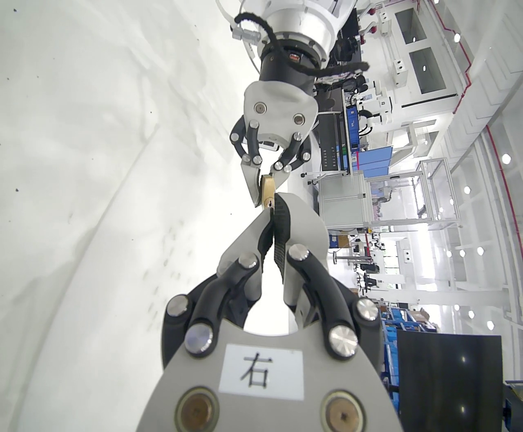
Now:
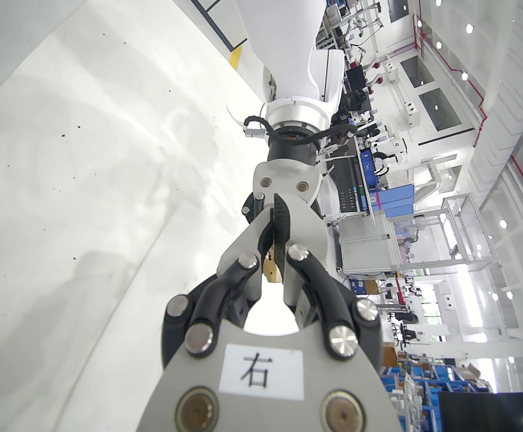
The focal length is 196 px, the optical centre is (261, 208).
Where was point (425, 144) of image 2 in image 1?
[408, 106]
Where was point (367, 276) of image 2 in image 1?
[341, 232]
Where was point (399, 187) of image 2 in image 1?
[378, 149]
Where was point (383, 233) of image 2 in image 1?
[360, 192]
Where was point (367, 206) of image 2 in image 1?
[347, 165]
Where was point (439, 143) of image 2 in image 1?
[421, 107]
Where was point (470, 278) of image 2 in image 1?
[428, 236]
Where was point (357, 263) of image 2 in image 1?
[332, 219]
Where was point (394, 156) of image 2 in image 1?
[379, 115]
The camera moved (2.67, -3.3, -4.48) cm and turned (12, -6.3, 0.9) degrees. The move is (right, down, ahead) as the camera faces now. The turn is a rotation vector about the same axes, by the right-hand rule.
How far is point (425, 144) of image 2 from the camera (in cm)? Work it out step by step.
Same point in image 1: (408, 106)
Lens distortion: too large to triangulate
Depth ≈ 530.3 cm
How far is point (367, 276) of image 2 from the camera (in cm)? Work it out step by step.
Same point in image 1: (341, 232)
Lens distortion: small
With the camera's turn undone = (341, 232) rotated by (-12, 6.3, -0.9) degrees = (373, 276)
Shift in x = 373 - 367 = 6 px, too small to triangulate
Depth ≈ 310.9 cm
